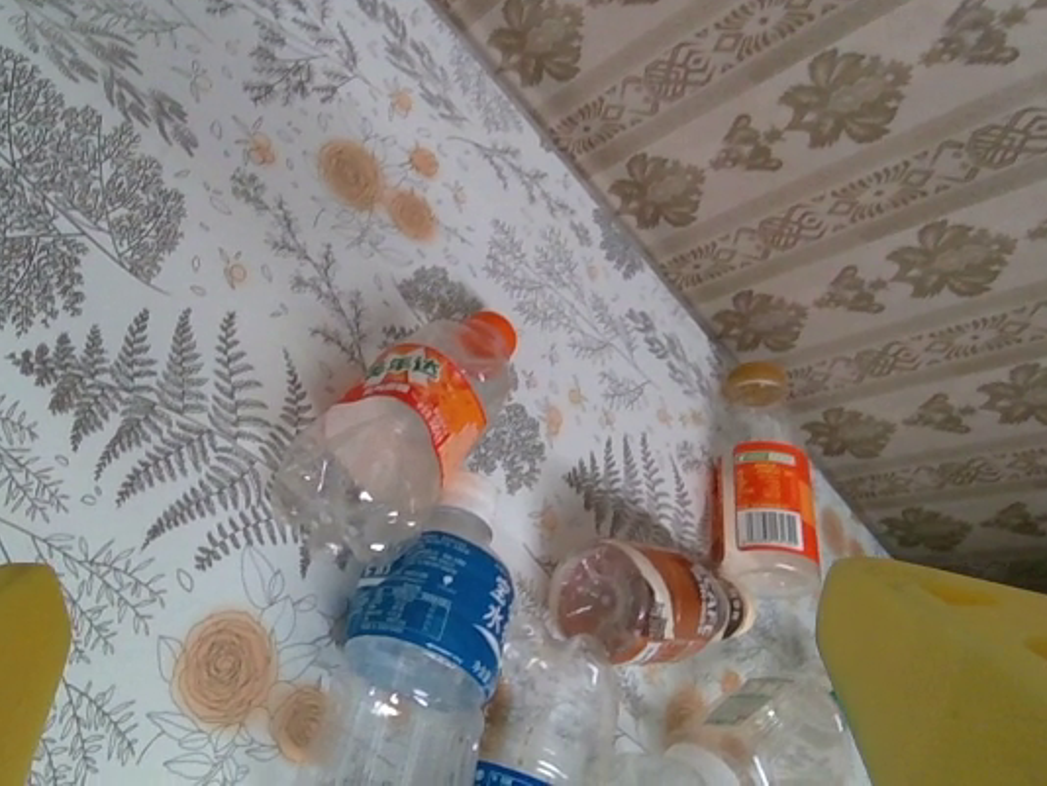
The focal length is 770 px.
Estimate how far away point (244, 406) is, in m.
0.320
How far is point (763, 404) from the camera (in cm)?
54.9
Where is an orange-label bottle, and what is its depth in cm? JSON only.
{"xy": [416, 375], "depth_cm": 31.9}
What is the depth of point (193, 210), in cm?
33.3
